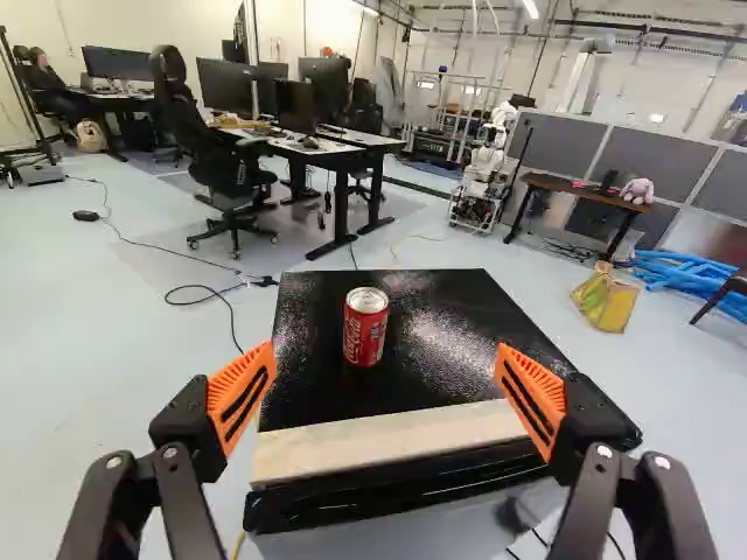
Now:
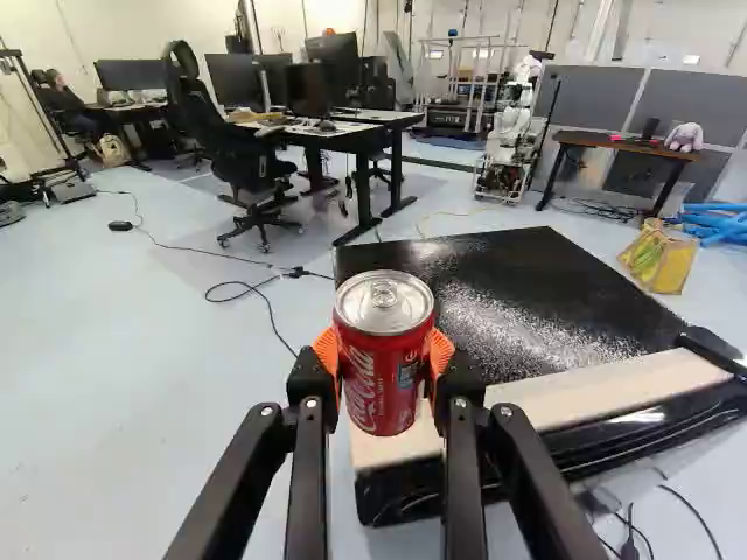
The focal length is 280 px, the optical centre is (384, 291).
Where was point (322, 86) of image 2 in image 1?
[310, 105]
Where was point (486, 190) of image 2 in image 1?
[459, 219]
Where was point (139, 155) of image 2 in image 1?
[117, 144]
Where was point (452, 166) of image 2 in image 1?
[432, 191]
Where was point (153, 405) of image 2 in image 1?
[94, 407]
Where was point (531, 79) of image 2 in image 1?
[506, 124]
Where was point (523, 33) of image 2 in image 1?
[509, 76]
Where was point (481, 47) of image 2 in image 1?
[468, 85]
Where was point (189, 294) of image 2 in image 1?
[149, 294]
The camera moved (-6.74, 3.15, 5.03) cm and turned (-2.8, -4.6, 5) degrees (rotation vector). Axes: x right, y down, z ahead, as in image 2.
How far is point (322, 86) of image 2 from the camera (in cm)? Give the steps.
Match in image 1: (310, 105)
Lens distortion: small
Corrected for the turn = (310, 105) rotated by (2.8, 4.6, -5) degrees = (315, 95)
Shift in y = 95 − 86 = 9 px, too small to triangulate
Estimated depth ≈ 190.1 cm
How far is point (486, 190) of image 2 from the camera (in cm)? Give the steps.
Match in image 1: (459, 219)
Lens distortion: small
Corrected for the turn = (459, 219) rotated by (2.8, 4.6, -5) degrees = (477, 195)
Shift in x = 477 − 486 = -9 px, too small to triangulate
Estimated depth ≈ 287.7 cm
